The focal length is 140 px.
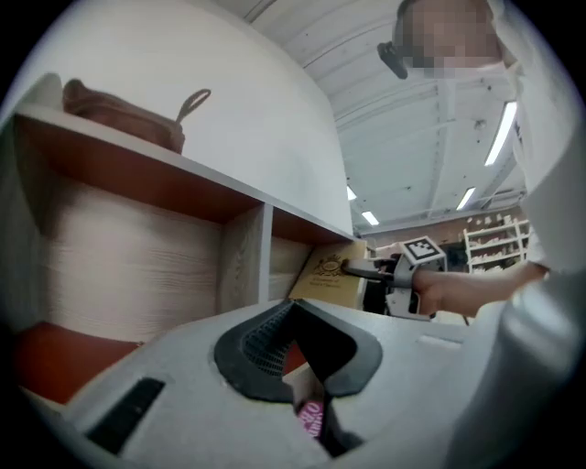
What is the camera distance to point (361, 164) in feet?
6.912

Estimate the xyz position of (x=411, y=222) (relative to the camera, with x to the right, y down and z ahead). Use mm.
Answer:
(3964, -334, 3764)

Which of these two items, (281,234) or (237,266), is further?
(281,234)

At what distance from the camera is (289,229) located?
257mm

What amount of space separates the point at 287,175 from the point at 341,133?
70.53 inches

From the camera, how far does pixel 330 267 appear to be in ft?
1.014

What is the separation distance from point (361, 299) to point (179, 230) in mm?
338

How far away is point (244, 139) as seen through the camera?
0.295 m

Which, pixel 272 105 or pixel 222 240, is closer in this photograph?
pixel 222 240

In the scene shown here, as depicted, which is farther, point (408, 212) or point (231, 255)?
point (408, 212)

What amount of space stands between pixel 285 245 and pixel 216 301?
0.651ft

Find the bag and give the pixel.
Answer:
[129,114]

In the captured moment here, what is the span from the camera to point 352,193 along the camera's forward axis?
2.256m

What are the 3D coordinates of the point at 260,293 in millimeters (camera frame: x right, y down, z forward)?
(-31, 60, 127)

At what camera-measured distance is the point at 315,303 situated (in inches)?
3.84

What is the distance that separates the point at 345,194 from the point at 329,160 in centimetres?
21.5

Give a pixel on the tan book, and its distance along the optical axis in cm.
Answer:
[330, 276], 28.9 cm

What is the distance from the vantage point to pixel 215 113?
0.239 m

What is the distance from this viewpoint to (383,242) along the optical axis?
4.568 m
